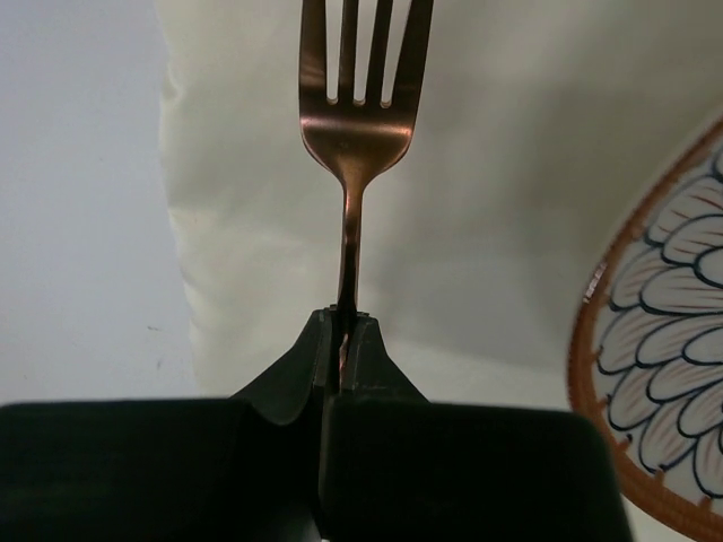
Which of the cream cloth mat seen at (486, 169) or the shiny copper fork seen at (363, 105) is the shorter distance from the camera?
shiny copper fork
